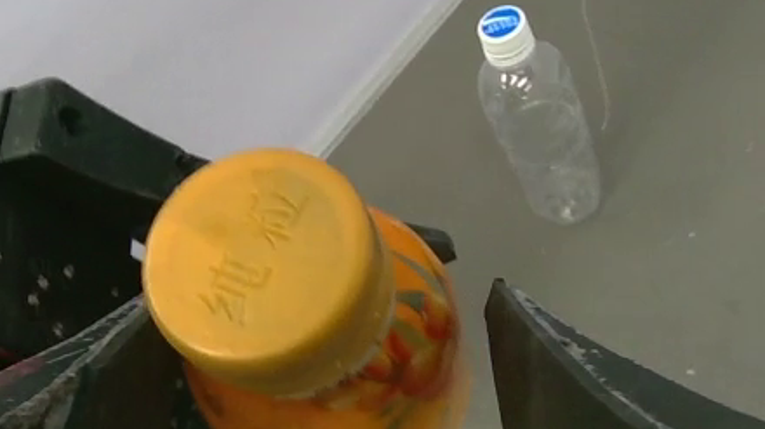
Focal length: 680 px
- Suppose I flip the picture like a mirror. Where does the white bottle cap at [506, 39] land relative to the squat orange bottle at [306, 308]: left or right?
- left
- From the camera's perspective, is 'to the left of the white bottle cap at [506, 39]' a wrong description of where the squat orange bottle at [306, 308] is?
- no
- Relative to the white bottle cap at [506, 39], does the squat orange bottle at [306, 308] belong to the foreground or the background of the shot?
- the foreground
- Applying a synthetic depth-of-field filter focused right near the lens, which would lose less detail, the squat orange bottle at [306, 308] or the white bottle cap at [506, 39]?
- the squat orange bottle
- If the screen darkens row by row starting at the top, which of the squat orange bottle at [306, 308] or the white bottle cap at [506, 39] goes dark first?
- the white bottle cap
